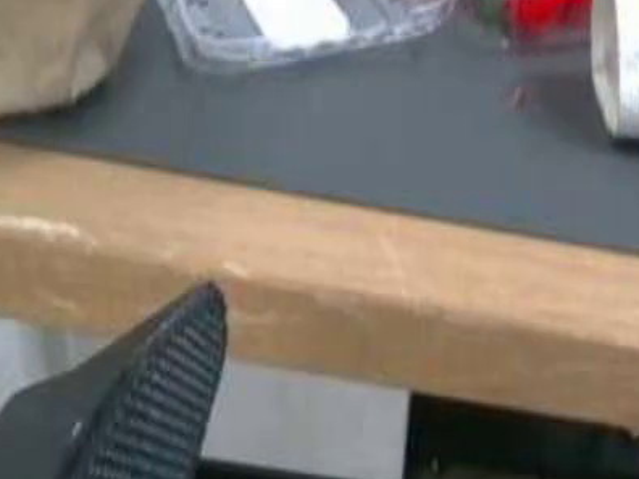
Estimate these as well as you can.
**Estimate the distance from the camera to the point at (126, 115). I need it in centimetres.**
25.8 centimeters

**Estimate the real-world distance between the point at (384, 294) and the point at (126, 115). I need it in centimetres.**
10.5 centimeters

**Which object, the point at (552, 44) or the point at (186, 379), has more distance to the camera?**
The point at (552, 44)

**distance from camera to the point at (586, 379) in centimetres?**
18.9 centimeters

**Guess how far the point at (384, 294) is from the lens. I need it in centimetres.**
19.6 centimeters

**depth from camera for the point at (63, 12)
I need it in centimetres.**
22.3 centimeters

